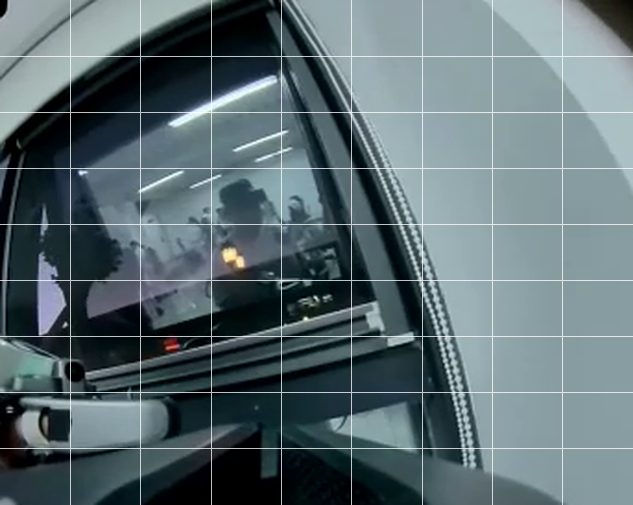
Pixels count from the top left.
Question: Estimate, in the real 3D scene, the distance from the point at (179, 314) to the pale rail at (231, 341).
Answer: 0.102 meters

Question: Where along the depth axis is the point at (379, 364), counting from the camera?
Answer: 0.332 meters

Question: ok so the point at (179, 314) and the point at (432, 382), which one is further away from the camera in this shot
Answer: the point at (179, 314)

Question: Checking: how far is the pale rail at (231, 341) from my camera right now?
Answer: 0.355 meters

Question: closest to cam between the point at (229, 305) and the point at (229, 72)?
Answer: the point at (229, 305)

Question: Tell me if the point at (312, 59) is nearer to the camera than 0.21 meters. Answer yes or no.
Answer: no

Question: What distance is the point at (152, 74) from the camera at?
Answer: 0.538 meters

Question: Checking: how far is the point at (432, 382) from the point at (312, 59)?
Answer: 0.546 meters

